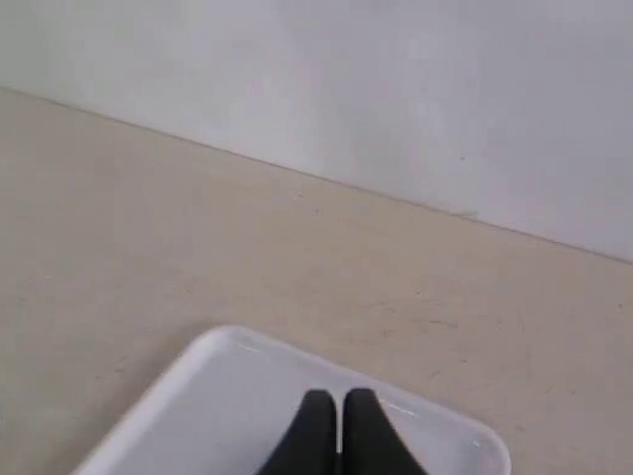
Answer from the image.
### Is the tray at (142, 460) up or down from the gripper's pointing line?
Go down.

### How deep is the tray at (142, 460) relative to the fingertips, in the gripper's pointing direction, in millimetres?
About 258 millimetres along the axis.

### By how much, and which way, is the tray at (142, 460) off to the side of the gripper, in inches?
For the tray at (142, 460): 5.6 inches left.

